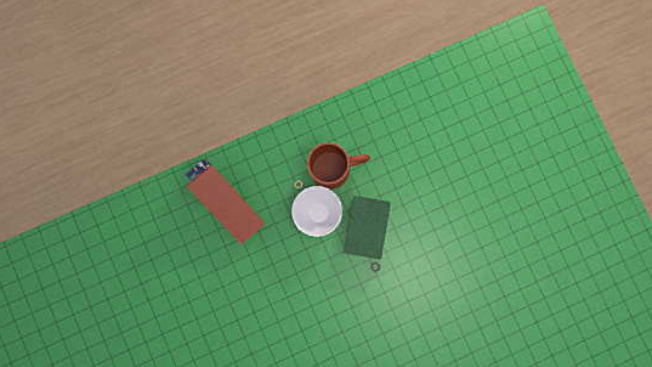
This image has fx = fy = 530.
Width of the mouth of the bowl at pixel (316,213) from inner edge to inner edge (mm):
81 millimetres
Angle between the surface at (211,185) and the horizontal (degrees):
22 deg
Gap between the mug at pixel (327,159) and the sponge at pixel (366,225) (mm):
31 millimetres
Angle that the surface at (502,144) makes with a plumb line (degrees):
90 deg
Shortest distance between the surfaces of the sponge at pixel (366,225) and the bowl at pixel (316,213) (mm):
18 millimetres
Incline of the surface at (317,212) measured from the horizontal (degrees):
1 deg
